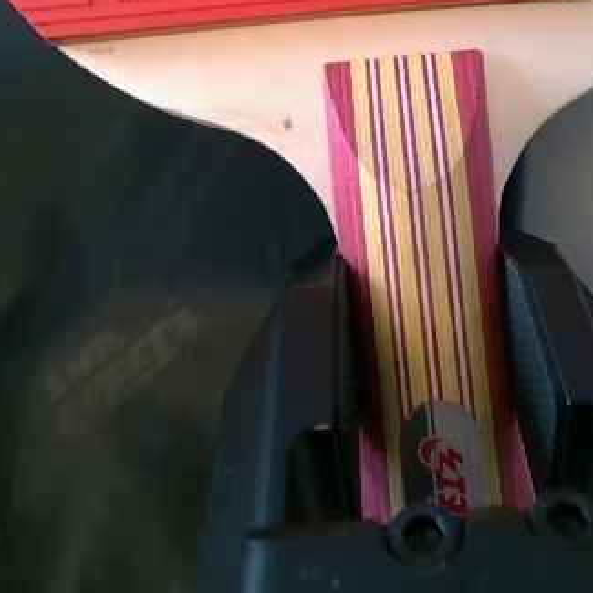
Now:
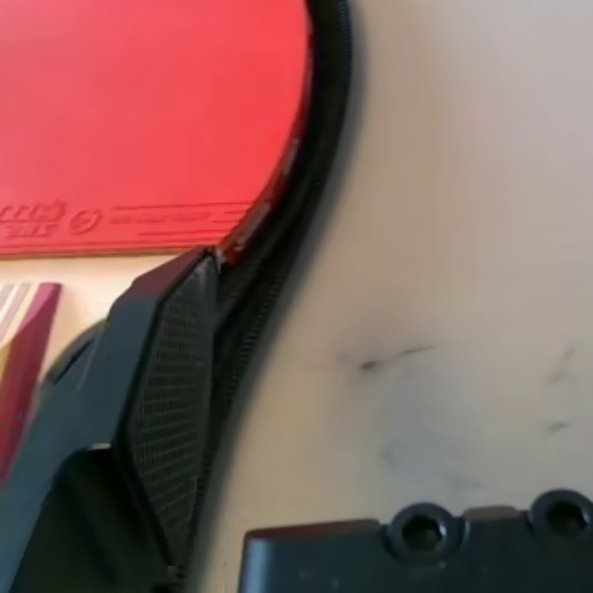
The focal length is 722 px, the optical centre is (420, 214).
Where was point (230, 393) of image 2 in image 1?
hidden
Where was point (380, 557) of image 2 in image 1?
on the gripper
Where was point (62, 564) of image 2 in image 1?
on the gripper
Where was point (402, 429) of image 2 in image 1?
out of view
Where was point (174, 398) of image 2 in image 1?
on the gripper
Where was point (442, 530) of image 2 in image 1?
on the gripper
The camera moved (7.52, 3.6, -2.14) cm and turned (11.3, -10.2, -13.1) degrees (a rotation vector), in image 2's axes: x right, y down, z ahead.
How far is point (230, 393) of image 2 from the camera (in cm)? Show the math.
Same point in image 1: hidden, so can't triangulate
Depth ≈ 17.9 cm
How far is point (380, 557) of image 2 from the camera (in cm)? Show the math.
Same point in image 1: it moves with the camera, so can't triangulate
Depth ≈ 6.2 cm
